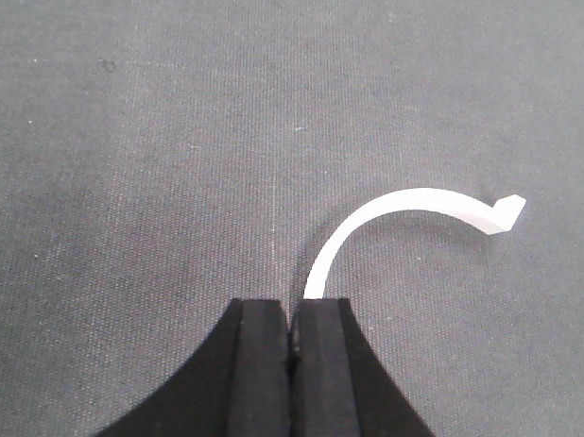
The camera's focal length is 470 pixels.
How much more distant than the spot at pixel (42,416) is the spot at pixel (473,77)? By about 11.1 cm.
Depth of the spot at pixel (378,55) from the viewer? The spot at pixel (378,55) sits about 34.0 cm away.
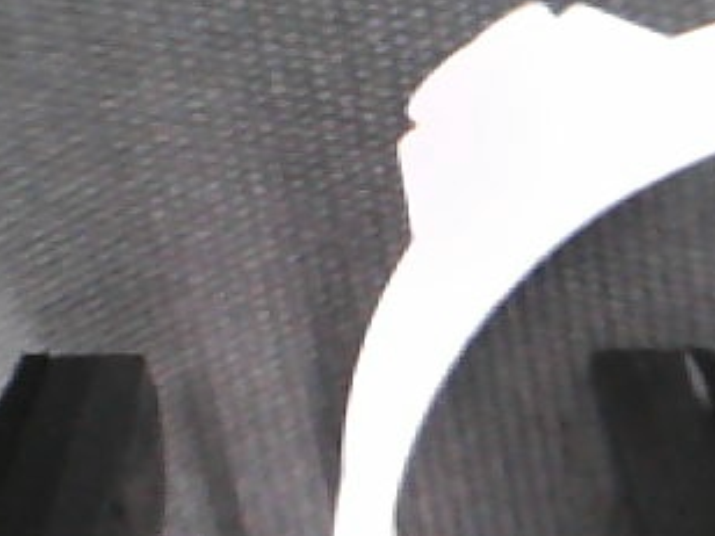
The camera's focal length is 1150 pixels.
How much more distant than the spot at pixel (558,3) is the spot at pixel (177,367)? By about 2.2 cm.
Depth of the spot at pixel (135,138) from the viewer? The spot at pixel (135,138) sits about 12.6 cm away.
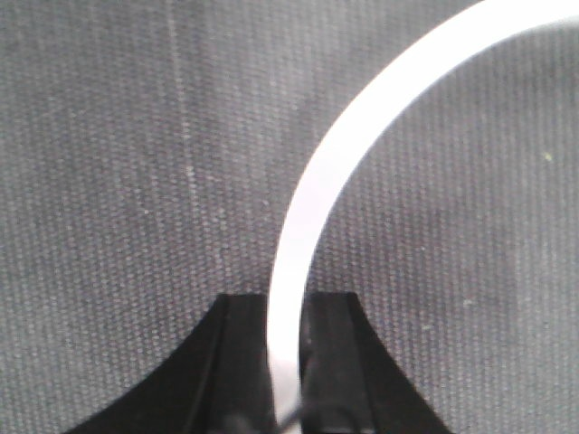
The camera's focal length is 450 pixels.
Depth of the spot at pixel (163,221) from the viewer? The spot at pixel (163,221) sits about 11.6 cm away.
